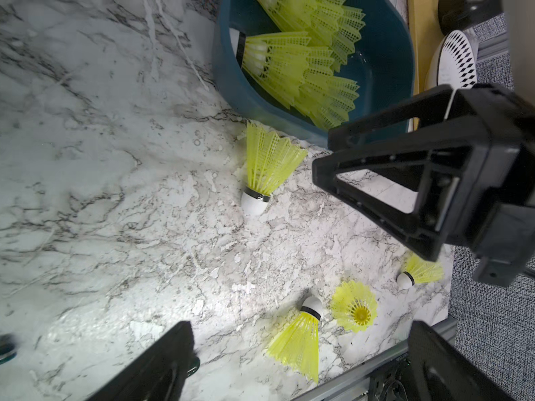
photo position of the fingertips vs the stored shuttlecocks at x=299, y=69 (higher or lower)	lower
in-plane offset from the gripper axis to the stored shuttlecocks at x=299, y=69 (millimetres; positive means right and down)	3, -99
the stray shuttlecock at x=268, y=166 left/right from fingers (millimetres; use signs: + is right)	-25
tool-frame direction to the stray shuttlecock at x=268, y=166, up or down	up
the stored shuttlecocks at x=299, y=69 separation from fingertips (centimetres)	20.0
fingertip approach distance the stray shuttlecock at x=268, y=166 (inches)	5.2
